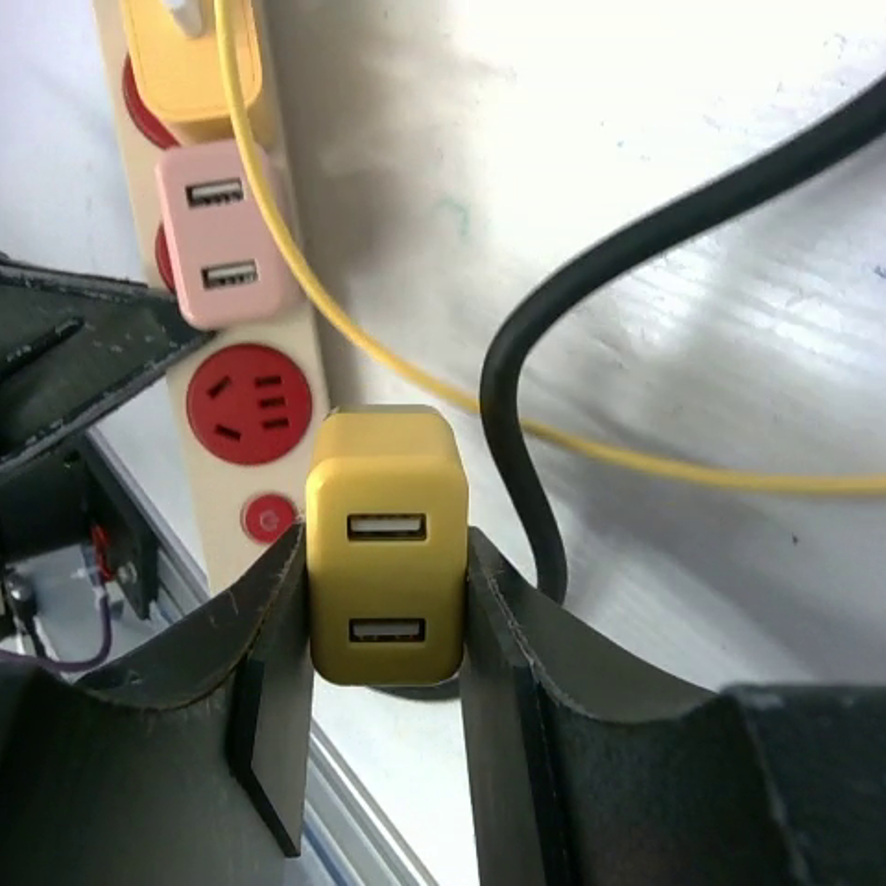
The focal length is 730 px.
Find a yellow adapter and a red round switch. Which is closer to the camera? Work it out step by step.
Yellow adapter: at (386, 484), depth ≈ 11.2 cm
Red round switch: at (266, 515), depth ≈ 21.5 cm
Compare the depths: 11.2 < 21.5
Closer: yellow adapter
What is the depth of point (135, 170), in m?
0.201
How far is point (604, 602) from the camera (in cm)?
17.2
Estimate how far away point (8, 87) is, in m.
0.460
